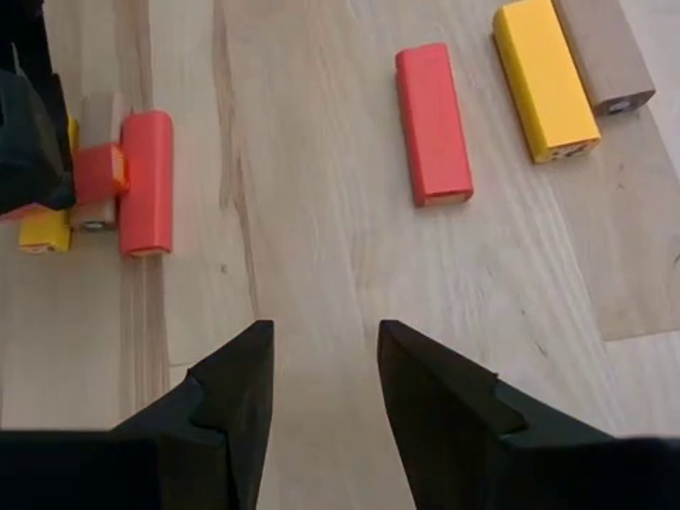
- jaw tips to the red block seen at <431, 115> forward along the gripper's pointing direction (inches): 4.7
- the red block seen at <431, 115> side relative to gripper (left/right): right
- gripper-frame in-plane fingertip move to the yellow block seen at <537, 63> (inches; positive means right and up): 3.9, 2.6
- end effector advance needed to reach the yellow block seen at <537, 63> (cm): 12.3
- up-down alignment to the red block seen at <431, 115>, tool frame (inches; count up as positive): 1.7
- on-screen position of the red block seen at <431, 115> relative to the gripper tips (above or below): above
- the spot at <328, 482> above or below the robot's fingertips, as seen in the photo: below
